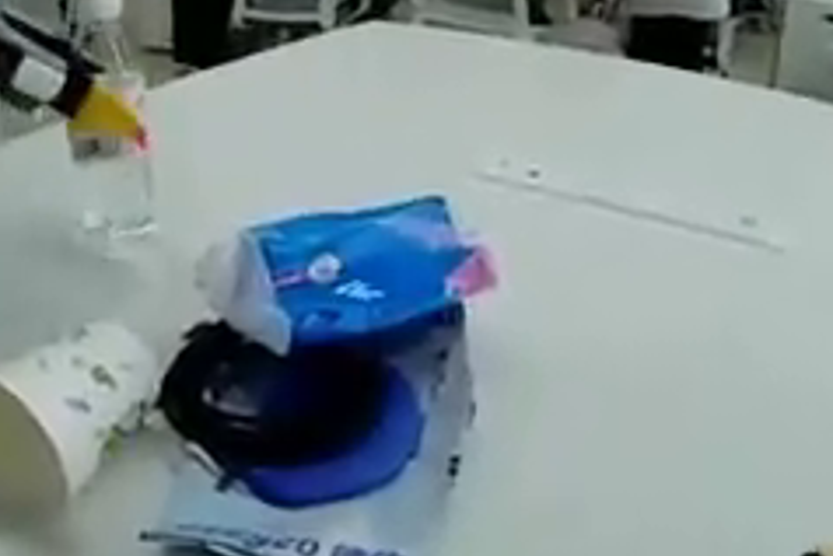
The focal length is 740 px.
Roughly how long would you say the blue packet at x=334, y=278 is? Answer: approximately 15 cm
Distance of the blue packet at x=334, y=278 from the lens? Answer: approximately 36 cm
